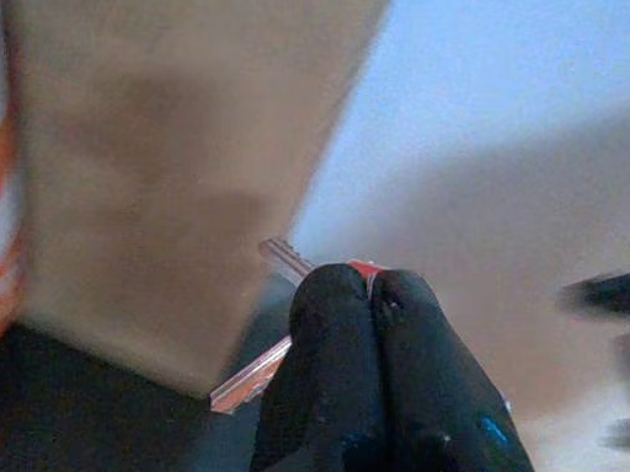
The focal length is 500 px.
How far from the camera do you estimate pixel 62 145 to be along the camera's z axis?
0.900ft

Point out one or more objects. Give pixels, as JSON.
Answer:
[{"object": "key", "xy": [255, 376]}]

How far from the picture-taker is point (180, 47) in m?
0.230

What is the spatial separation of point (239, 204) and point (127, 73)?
8.4 centimetres

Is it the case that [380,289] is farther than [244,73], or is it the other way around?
[244,73]

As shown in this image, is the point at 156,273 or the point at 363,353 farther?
the point at 156,273

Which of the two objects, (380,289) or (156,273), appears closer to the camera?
(380,289)

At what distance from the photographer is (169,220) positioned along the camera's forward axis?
0.948 feet

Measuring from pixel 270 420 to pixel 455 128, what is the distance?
1.304ft

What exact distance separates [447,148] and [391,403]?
1.308 ft

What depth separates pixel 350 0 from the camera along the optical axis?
0.687 ft

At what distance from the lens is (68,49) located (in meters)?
0.242

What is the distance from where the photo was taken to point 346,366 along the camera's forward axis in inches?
2.51

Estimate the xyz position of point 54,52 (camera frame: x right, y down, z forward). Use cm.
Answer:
(-12.5, -8.8, 24.4)

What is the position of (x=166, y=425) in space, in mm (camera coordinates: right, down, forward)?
(-99, 127, 332)

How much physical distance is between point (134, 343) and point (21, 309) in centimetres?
8.1

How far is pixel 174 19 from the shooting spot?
224 millimetres

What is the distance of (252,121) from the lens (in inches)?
9.62
